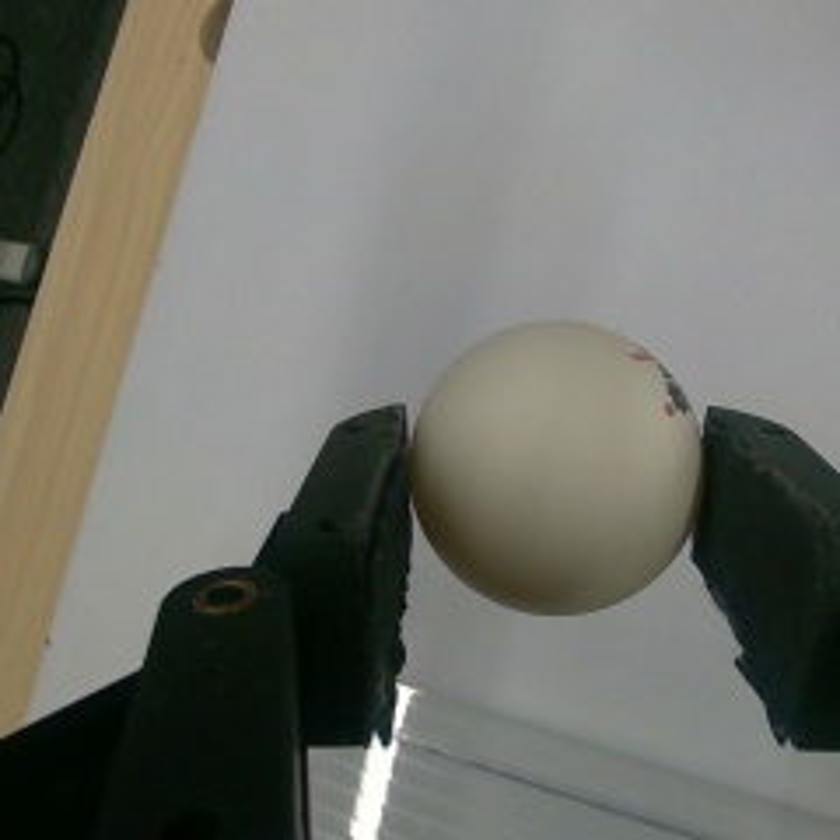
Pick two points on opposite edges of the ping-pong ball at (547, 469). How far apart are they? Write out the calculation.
True size ≈ 3.3 cm
Opposite edges: (411, 469), (698, 469)
Apparent size = 698 - 411 = 287 px
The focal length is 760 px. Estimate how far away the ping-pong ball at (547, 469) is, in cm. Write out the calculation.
Depth = focal length * true size / apparent size = 760 * 3.3 / 287 = 8.7 cm
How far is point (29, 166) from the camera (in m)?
1.42
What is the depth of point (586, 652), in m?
0.31
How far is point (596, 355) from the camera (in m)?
0.09
